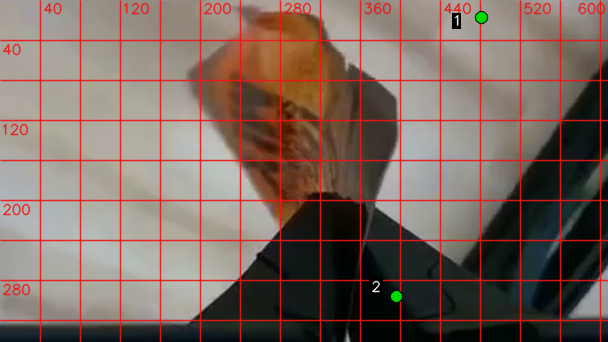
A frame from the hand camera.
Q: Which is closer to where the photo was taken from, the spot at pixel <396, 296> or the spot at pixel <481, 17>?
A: the spot at pixel <396, 296>
